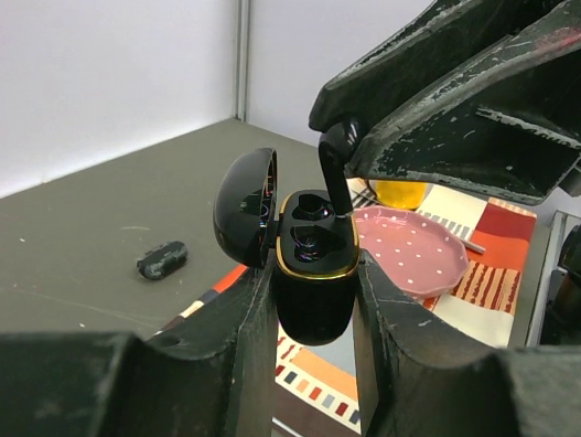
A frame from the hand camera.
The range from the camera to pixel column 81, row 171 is 73 centimetres.
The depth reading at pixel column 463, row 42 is 12 centimetres.
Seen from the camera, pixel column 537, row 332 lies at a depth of 49 centimetres.
